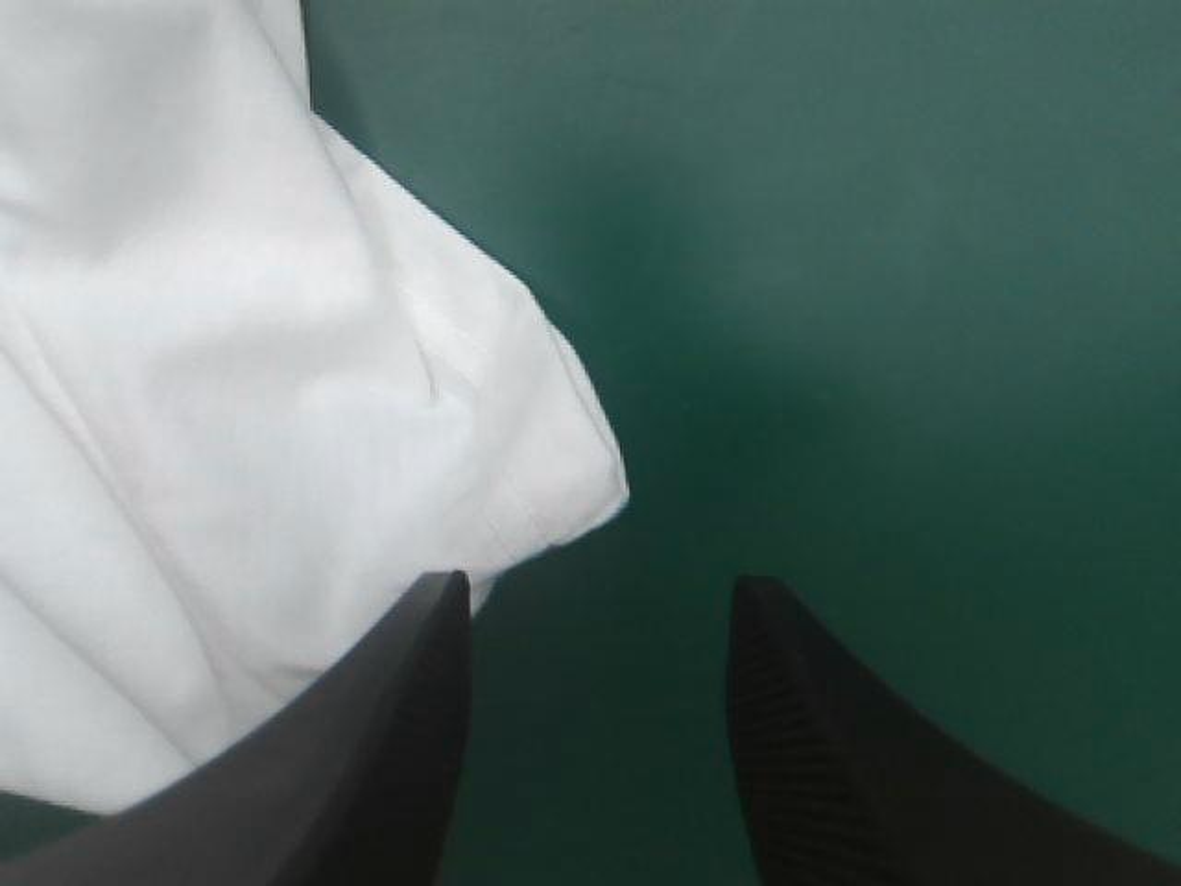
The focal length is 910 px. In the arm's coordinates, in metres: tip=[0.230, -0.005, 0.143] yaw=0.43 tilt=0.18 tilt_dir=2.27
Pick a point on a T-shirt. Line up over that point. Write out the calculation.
T-shirt: pixel (222, 368)
Going straight down, the gripper lands at: (608, 512)
Error right in the image ≈ -0.069 m
Error up in the image ≈ 0.028 m
Image right, in the arm's axes = (cos(yaw), sin(yaw)) = (cos(0.43), sin(0.43)) = (0.909, 0.417)
Image up, in the arm's axes = (-sin(yaw), cos(yaw)) = (-0.417, 0.909)
Move = error right * image right + error up * image up = -0.069 * (0.909, 0.417) + 0.028 * (-0.417, 0.909) = (-0.074, -0.003) m
Goal = tip + move = (0.230, -0.005) + (-0.074, -0.003) = (0.156, -0.008) m
Length of the move = sqrt((-0.074)^2 + (-0.003)^2) = 0.074 m
Already lined up (within 0.02 m)? 0.074 >= 0.02, so no
